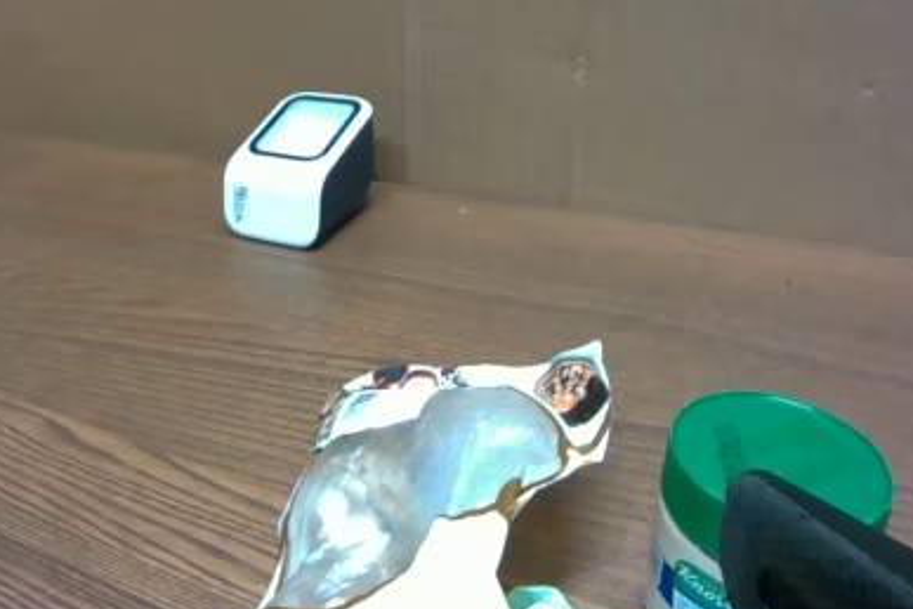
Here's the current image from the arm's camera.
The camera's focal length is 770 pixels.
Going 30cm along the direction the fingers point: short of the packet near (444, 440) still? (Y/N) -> N.
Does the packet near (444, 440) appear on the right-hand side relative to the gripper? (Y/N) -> Y.
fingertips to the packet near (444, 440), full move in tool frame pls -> Right by 3.3cm; down by 12.7cm; forward by 16.3cm.
